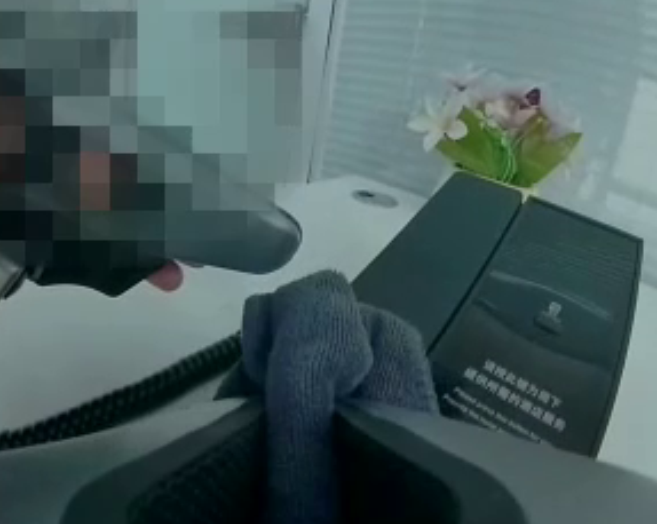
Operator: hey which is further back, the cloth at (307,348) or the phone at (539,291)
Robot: Out of the cloth at (307,348) and the phone at (539,291), the one further from the camera is the phone.
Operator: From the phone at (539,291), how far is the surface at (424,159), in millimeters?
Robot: Measured point to point, the phone at (539,291) and the surface at (424,159) are 435 mm apart.
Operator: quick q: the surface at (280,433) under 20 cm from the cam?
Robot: Yes.
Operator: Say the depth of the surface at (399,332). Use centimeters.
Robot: Seen from the camera, the surface at (399,332) lies at a depth of 11.3 cm.
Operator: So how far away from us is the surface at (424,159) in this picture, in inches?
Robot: In camera coordinates, the surface at (424,159) has a depth of 21.2 in.
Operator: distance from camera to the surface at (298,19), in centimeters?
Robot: Relative to the camera, the surface at (298,19) sits at a depth of 54.5 cm.
